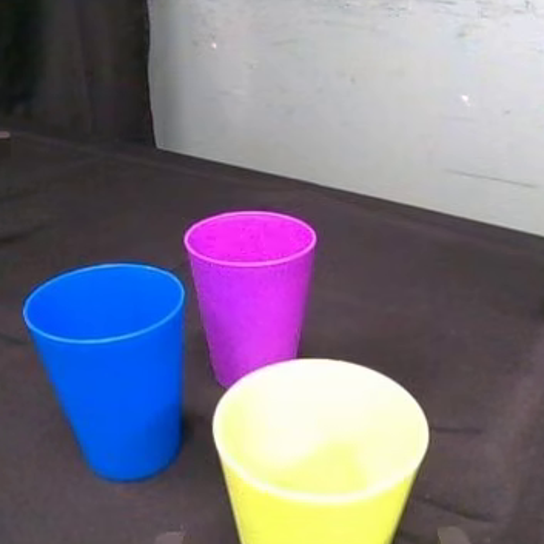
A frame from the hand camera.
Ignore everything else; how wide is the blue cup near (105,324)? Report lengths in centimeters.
About 5.3 centimetres.

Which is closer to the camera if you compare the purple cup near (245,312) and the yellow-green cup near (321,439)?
The yellow-green cup.

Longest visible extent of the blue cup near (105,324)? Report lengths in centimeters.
About 9.3 centimetres.

